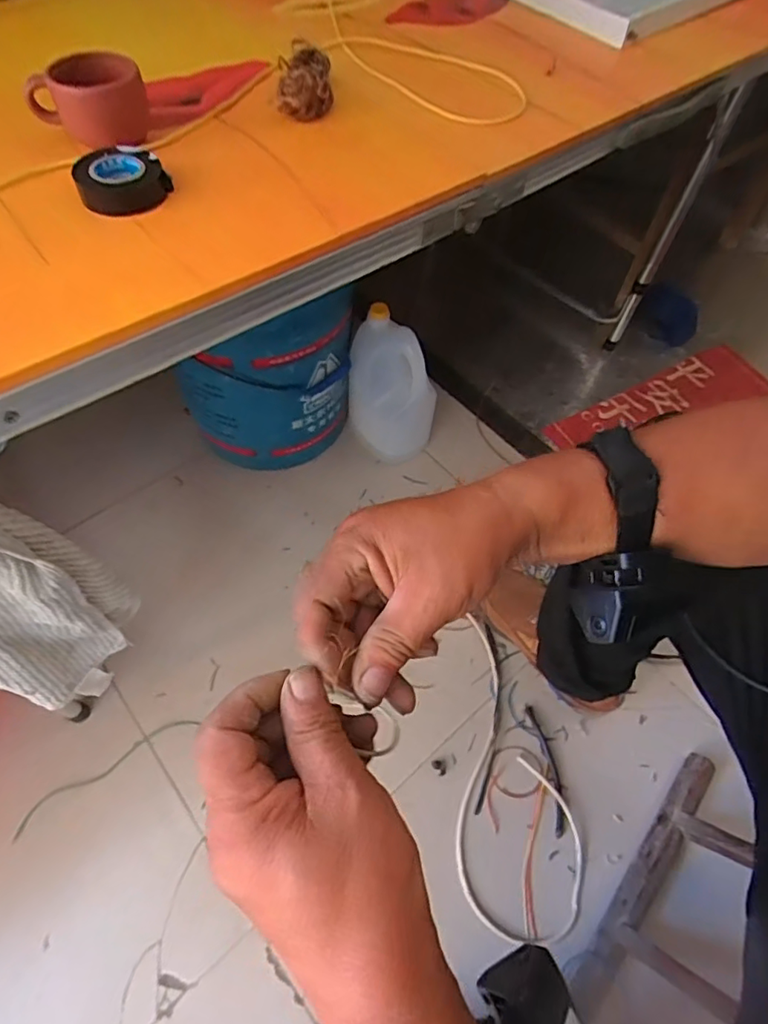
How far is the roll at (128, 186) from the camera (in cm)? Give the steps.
Endpoints: (73, 182), (172, 182)
Actual size ≈ 7.1 cm
Size in the image = 172 − 73 = 99 px
Focal length ≈ 550 px
Distance from the camera = focal length × actual size ÷ size in the image = 550 × 7.1 ÷ 99 = 39.4 cm
